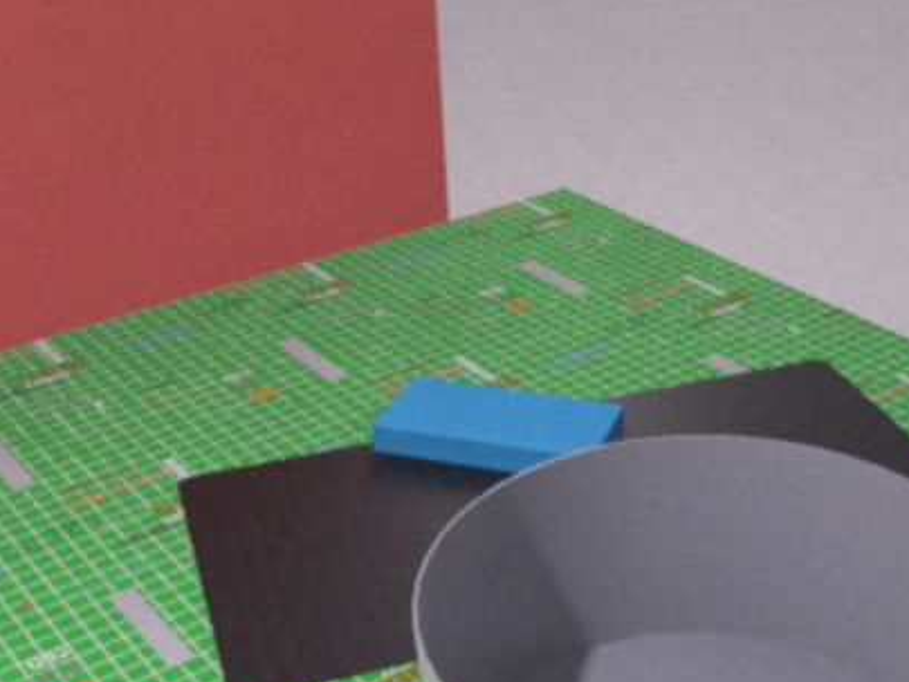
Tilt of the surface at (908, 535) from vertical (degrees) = 2°
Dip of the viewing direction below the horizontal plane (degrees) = 26°
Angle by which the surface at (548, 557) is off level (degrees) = 87°
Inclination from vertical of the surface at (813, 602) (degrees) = 3°
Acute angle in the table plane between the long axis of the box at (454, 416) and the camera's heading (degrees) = 67°
